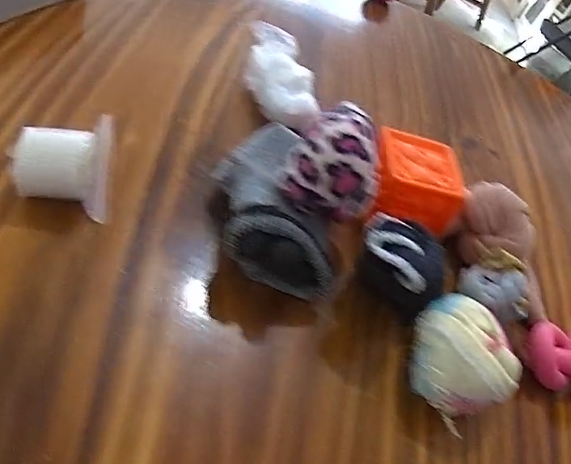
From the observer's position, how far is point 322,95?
40.3 cm

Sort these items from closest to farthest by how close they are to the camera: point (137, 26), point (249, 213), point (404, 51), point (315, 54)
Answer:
1. point (249, 213)
2. point (137, 26)
3. point (315, 54)
4. point (404, 51)

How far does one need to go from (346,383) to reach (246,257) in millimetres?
82

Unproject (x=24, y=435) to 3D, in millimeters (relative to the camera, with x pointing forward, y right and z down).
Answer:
(179, -113, 81)

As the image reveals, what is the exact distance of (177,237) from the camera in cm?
26.8

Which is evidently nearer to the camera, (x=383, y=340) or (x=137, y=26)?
(x=383, y=340)

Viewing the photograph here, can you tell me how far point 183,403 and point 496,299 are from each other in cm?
18.4

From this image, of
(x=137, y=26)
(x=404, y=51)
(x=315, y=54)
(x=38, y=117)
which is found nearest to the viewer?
(x=38, y=117)

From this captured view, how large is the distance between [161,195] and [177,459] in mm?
150

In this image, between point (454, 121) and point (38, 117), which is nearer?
point (38, 117)

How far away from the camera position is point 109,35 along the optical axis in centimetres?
37.5

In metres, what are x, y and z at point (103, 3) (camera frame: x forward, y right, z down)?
(0.408, -0.164, -0.220)

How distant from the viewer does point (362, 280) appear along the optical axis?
0.933 ft

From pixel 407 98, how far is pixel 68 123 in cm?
30.0

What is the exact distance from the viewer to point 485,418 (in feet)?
0.848

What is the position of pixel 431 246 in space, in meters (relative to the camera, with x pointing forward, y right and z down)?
(0.262, 0.078, 0.006)

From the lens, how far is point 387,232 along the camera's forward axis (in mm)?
247

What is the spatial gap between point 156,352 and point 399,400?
0.128 m

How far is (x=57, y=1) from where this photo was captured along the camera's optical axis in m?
0.392

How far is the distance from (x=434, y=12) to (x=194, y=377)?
2.947 m

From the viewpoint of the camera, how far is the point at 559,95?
651 millimetres

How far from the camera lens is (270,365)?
237 mm
